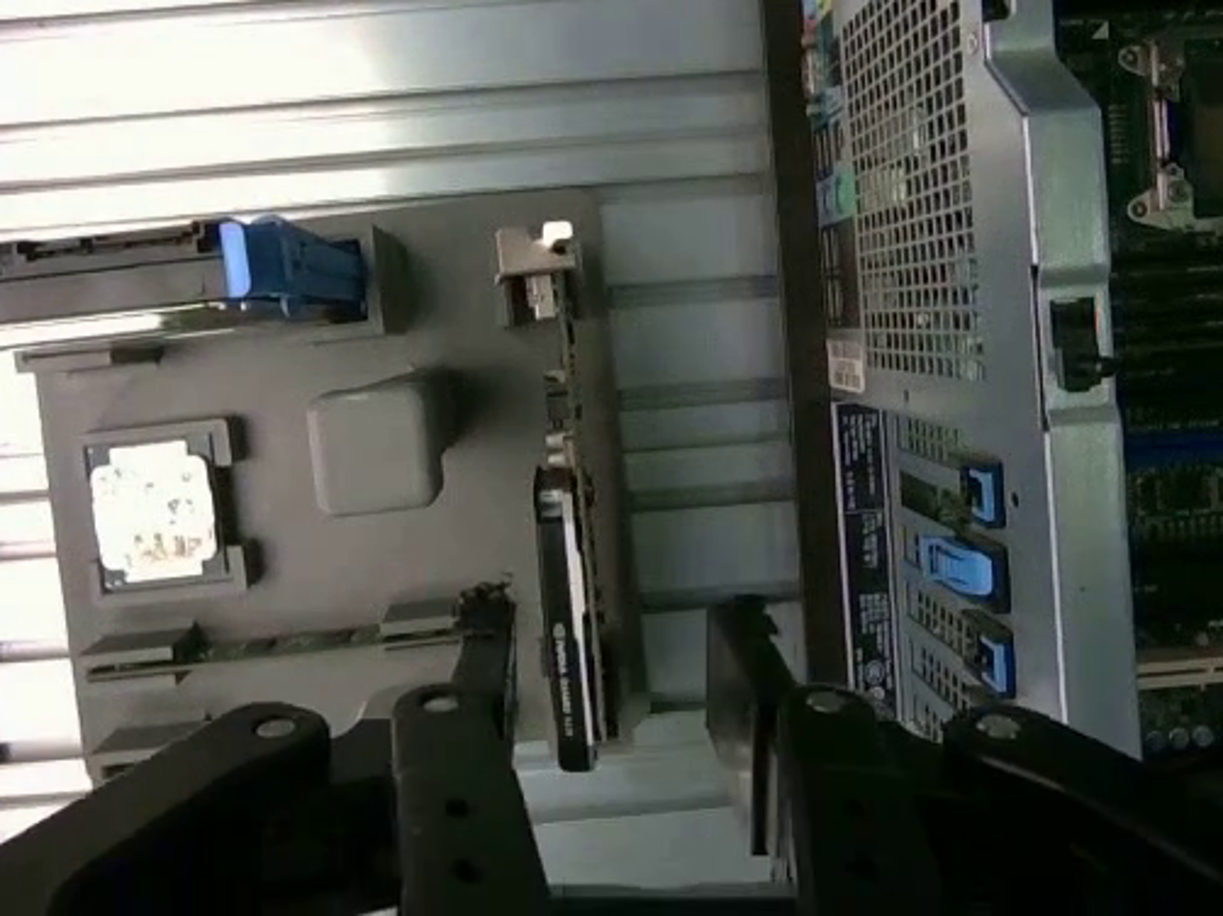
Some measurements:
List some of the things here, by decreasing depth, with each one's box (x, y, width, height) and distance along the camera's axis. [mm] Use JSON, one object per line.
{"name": "gray foam tray", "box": [39, 192, 604, 561], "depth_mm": 363}
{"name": "gray plastic block", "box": [307, 373, 144, 143], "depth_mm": 224}

